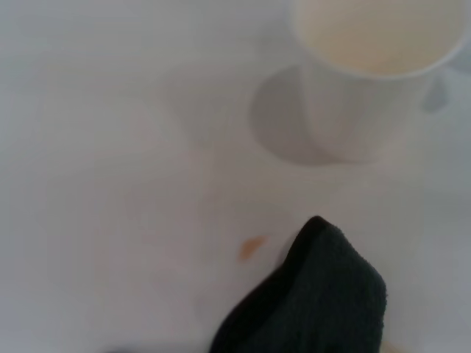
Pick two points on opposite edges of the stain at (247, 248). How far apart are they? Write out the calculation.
Actual span ≈ 1.6 cm
Edges: (238, 259), (259, 236)
Span in the image = √((259 − 238)² + (259 − 236)²) = 31 px
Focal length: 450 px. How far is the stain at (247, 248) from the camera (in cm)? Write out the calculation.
Depth = focal length × actual span / span in the image = 450 × 1.6 / 31 = 23.2 cm
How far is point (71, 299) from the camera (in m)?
0.224
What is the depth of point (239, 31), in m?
0.299
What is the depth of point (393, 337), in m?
0.203
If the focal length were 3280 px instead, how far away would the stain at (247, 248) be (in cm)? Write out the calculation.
Depth = focal length × actual span / span in the image = 3280 × 1.6 / 31 = 169.3 cm
